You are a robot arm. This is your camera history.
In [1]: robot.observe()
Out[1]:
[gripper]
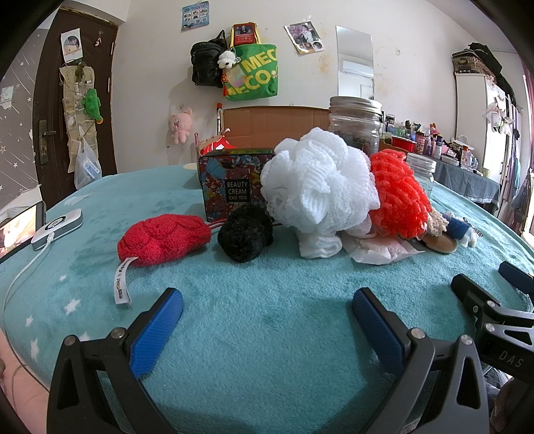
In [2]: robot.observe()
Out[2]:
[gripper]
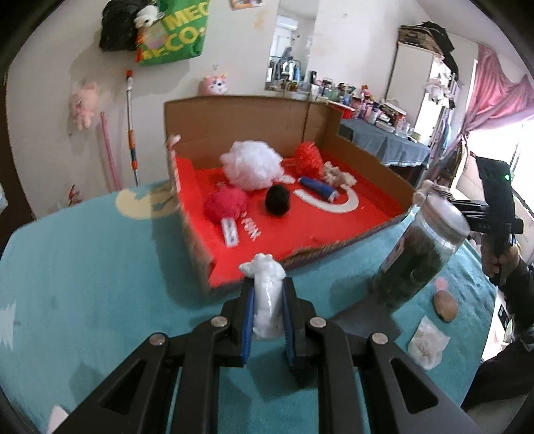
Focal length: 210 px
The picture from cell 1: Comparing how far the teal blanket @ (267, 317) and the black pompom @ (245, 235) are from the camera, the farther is the black pompom.
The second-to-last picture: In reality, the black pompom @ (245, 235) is 4.1 centimetres wide.
